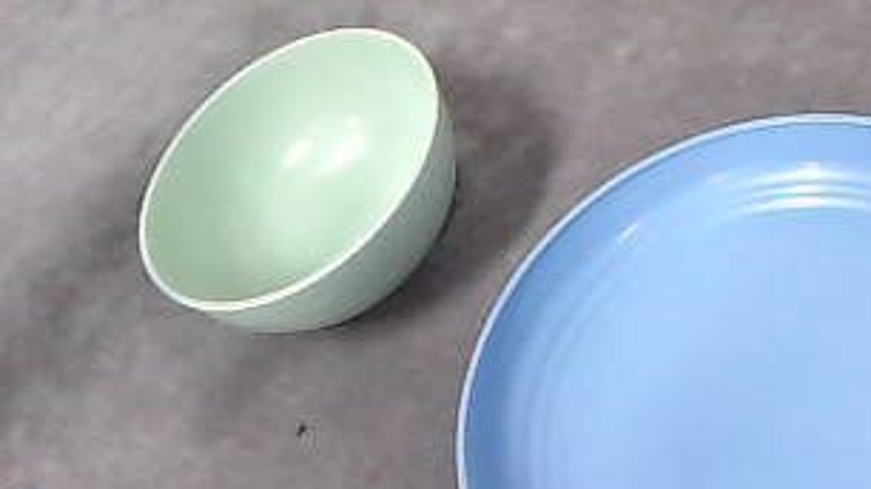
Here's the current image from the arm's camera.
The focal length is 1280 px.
bigger irl out of the blue plate located at [764, 385] and the green bowl located at [294, 200]: the blue plate
Left/right direction to push the green bowl located at [294, 200] to the blue plate located at [764, 385]: right.
Toward the blue plate located at [764, 385], the green bowl located at [294, 200] must move in the image in this vertical direction: down.
